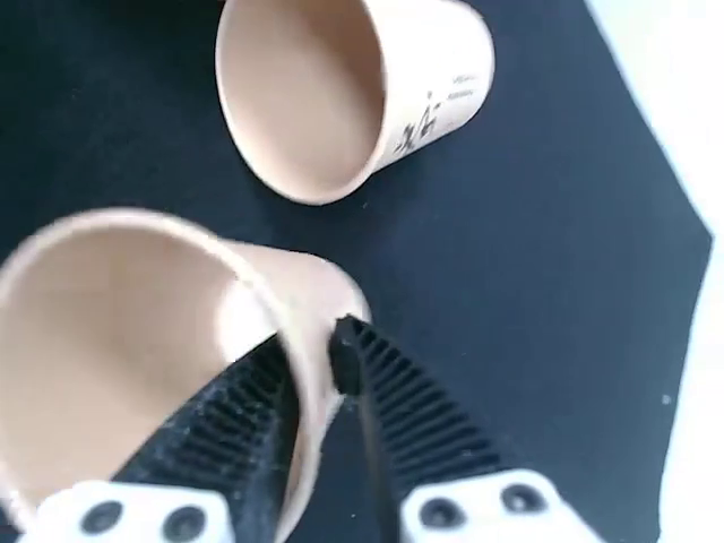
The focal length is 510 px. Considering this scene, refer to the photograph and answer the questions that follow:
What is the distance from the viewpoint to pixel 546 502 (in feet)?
0.258

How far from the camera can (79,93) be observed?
15.5 cm

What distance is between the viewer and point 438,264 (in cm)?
25.0

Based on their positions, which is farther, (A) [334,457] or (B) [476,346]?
(B) [476,346]

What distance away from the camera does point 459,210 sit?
26.2cm

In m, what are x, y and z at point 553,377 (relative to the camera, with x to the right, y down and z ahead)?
(0.118, 0.067, 0.307)

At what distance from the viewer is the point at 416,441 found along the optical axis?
0.094 metres

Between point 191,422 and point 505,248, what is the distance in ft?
0.731

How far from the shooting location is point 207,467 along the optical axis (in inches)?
3.46

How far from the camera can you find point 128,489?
0.079 metres

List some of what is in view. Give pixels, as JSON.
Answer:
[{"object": "tan paper cup", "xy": [114, 328]}]

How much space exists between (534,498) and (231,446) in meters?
0.052

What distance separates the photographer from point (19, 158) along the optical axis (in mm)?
144

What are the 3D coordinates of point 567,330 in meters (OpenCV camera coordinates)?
(0.131, 0.041, 0.319)

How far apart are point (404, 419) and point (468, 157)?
0.647ft

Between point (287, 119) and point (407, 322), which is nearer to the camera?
point (287, 119)

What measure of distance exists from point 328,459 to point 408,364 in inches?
4.23
